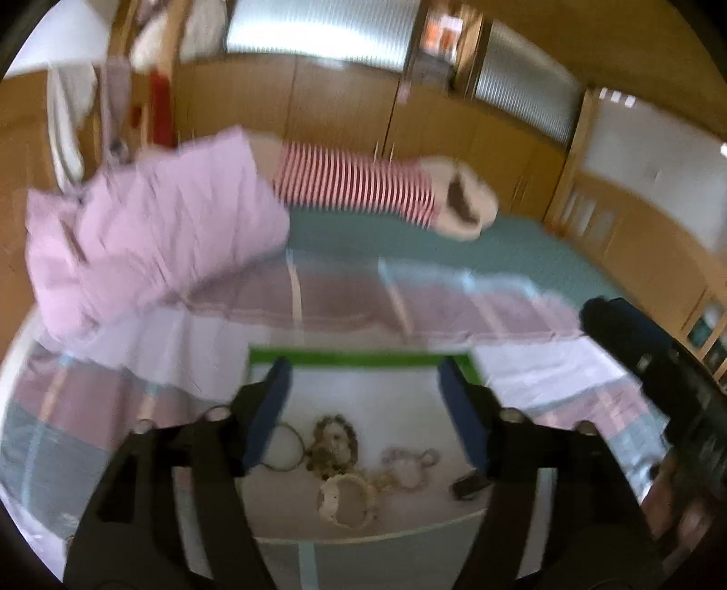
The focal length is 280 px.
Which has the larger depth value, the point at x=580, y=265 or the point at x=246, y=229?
The point at x=580, y=265
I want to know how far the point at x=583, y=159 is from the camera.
104.6cm
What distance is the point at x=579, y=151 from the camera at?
103.4cm
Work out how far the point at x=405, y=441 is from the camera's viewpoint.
29.7cm
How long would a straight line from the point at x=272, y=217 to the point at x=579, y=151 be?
156.4cm
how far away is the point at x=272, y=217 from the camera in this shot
51.0cm
